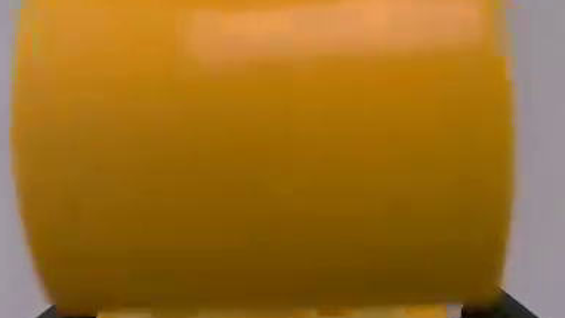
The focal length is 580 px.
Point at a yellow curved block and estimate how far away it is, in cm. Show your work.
Position in the image: (264, 95)
Opposite edges: (17, 60), (502, 46)
Apparent span = sqrt((502 - 17)**2 + (60 - 46)**2) = 485 px
Actual span ~ 3.8 cm
Distance = focal length * actual span / apparent span = 580 * 3.8 / 485 = 4.5 cm
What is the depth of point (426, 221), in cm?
4.8
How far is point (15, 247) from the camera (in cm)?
11.3
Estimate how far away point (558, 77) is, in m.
0.134
